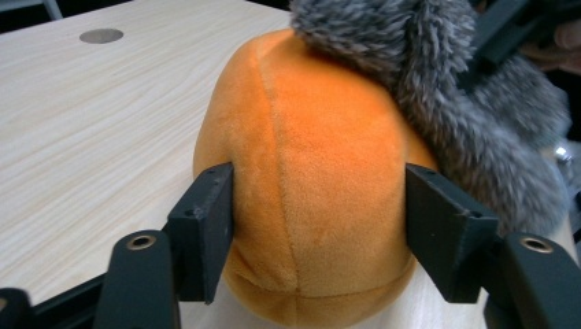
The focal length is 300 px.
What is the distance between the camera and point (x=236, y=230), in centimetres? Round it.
9 cm
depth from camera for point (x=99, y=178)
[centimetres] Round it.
21 cm
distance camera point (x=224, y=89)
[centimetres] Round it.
11 cm
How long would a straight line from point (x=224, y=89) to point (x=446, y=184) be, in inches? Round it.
3 in
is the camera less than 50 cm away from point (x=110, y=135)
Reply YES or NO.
YES
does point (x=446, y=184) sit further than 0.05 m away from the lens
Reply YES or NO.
YES
